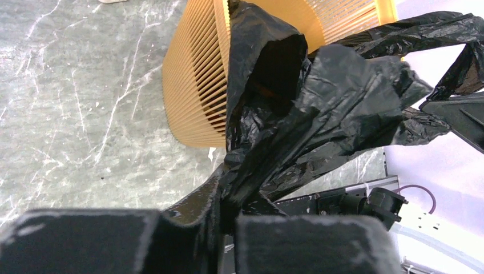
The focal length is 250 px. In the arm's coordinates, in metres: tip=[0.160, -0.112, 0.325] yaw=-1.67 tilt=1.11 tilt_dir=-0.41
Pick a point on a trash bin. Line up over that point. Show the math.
Trash bin: pixel (326, 20)
Spot straight below the gripper: (231, 167)
Offset right in the picture ≈ 0.218 m
Offset up in the picture ≈ 0.228 m
Picture right, in the arm's axes = (cos(yaw), sin(yaw)) = (cos(-1.67), sin(-1.67)) = (-0.099, -0.995)
Picture up, in the arm's axes = (-sin(yaw), cos(yaw)) = (0.995, -0.099)
Move = offset right × picture right + offset up × picture up = 0.218 × (-0.099, -0.995) + 0.228 × (0.995, -0.099) = (0.205, -0.239) m
Target = tip + move = (0.160, -0.112) + (0.205, -0.239) = (0.365, -0.351) m
Distance to move = √(0.205² + (-0.239)²) = 0.315 m
Lined up to begin with (within 0.02 m)? 0.315 ≥ 0.02, so no
